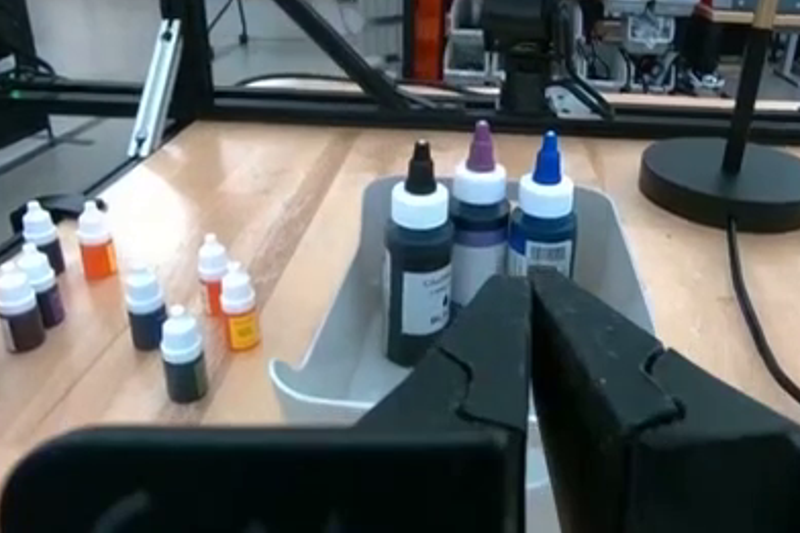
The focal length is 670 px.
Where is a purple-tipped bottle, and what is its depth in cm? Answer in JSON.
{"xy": [480, 203], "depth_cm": 33.9}
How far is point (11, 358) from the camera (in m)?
0.347
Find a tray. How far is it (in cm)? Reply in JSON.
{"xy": [343, 378], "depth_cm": 32.0}
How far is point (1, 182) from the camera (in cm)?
252.2
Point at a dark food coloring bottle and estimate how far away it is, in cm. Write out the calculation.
Pixel: (421, 231)
Edges: (386, 254), (452, 254)
Size in the image = 452 - 386 = 66 px
Actual size: about 3.2 cm
Depth = focal length * actual size / size in the image = 670 * 3.2 / 66 = 32.5 cm
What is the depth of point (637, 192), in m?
0.578
